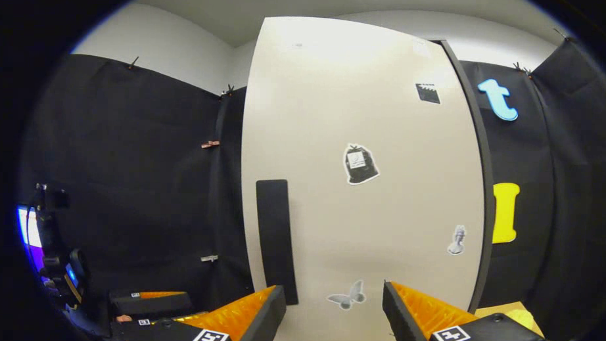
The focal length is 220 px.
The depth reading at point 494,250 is 59 centimetres.
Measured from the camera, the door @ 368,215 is 28 centimetres away.
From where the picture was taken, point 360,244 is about 28 centimetres away.
